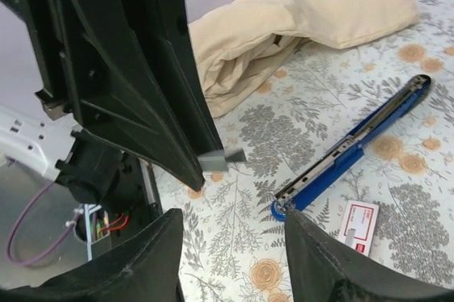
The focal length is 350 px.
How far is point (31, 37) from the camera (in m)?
0.169
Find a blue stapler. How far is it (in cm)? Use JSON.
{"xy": [299, 192], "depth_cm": 47.0}
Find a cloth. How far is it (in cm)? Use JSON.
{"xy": [250, 32], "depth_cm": 54.4}
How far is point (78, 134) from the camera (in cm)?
46.0
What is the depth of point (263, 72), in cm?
61.2
